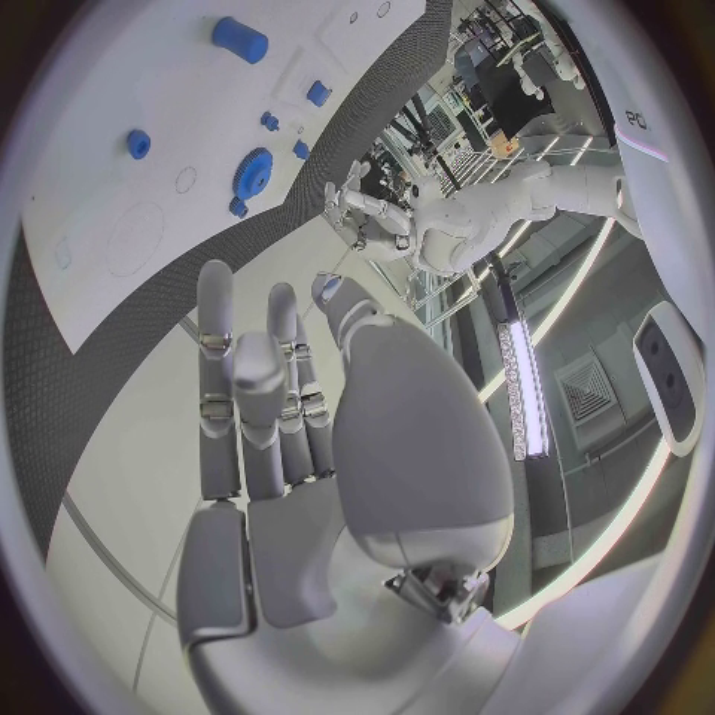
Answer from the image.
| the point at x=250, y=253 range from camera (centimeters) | 43.1 |
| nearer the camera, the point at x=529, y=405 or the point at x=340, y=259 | point at x=529, y=405 |
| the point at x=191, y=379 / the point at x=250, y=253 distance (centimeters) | 61.0 |
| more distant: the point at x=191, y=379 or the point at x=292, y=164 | point at x=191, y=379 |
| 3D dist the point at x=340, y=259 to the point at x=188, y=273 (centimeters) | 129.1 |
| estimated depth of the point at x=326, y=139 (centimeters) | 30.4 |
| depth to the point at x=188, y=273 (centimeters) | 23.4 |
